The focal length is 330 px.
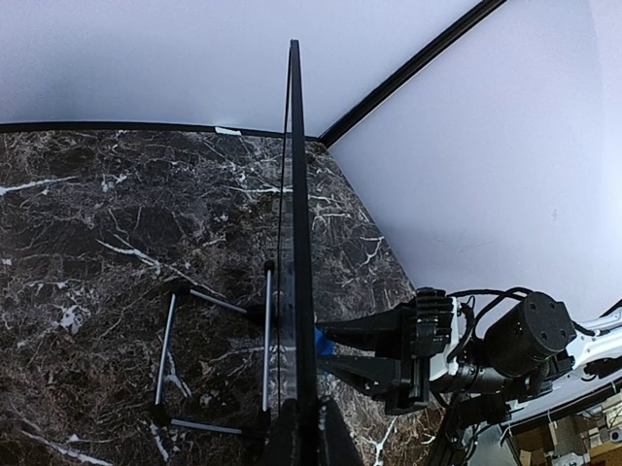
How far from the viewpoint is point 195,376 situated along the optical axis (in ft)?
1.04

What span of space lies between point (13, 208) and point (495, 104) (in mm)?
919

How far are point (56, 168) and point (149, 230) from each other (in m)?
0.14

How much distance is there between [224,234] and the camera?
45.5 cm

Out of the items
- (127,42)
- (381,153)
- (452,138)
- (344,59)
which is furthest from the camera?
(381,153)

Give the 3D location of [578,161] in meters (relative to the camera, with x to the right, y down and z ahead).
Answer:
(0.640, -0.168, 0.575)

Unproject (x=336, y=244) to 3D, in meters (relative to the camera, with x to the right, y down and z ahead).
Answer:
(0.066, 0.019, 0.642)

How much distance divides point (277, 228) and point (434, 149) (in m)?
0.49

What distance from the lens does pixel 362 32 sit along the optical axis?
56.2 centimetres

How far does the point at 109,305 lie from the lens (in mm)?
292

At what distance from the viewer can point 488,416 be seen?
0.53 m

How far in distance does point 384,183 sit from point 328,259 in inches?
14.85

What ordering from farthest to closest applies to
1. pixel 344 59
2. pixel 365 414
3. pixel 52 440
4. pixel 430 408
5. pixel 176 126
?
1. pixel 344 59
2. pixel 430 408
3. pixel 176 126
4. pixel 365 414
5. pixel 52 440

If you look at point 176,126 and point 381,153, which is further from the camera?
point 381,153

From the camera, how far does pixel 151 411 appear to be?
0.867 feet

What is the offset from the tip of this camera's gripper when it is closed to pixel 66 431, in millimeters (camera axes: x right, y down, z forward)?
(-203, 114, 106)

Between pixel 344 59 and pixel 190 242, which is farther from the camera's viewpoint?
pixel 344 59

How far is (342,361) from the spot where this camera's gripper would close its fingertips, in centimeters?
17.2

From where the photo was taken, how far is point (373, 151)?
2.891 feet

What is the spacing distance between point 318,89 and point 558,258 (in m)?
0.69

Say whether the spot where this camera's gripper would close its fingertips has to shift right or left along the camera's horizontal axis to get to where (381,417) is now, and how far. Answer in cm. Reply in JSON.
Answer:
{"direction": "right", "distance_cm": 12.3}

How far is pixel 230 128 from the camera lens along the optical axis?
2.100ft

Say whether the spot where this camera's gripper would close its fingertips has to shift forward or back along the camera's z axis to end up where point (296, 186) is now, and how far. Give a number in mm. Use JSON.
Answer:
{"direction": "forward", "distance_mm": 40}

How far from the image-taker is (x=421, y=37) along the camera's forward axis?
2.186 ft

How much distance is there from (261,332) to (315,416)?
342 mm

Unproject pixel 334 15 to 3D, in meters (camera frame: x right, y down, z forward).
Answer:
(0.055, -0.372, 0.481)

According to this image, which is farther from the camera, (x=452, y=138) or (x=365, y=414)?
(x=452, y=138)
